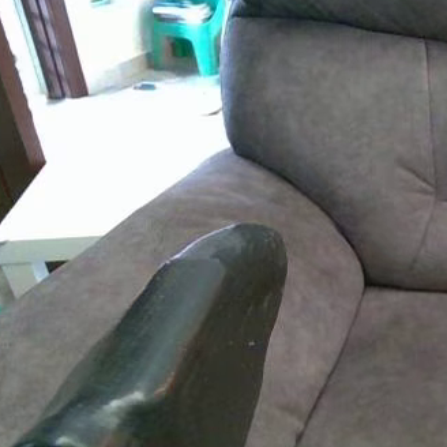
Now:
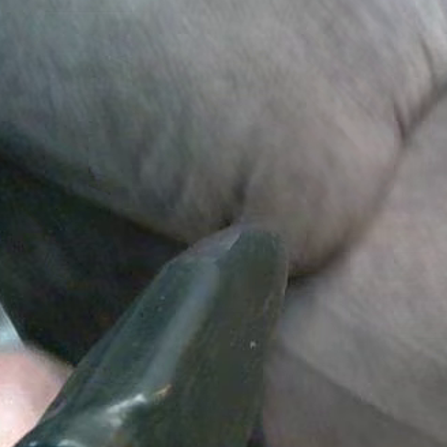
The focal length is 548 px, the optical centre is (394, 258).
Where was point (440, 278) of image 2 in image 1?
out of view
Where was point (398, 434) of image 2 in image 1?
out of view
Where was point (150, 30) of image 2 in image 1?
out of view
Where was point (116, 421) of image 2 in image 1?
on the gripper
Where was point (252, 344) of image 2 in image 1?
on the gripper
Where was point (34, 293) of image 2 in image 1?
out of view
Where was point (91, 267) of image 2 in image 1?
out of view
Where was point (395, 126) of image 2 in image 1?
out of view
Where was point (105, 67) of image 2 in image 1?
out of view
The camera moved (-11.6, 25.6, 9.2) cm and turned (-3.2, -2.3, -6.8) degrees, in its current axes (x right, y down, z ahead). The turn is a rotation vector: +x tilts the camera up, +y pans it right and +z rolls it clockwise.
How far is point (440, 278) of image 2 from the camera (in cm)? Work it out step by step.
Match in image 1: out of view, so can't triangulate
Depth by eye: about 29.8 cm
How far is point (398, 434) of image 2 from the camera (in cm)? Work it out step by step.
Match in image 1: out of view, so can't triangulate
Depth by eye: about 29.9 cm
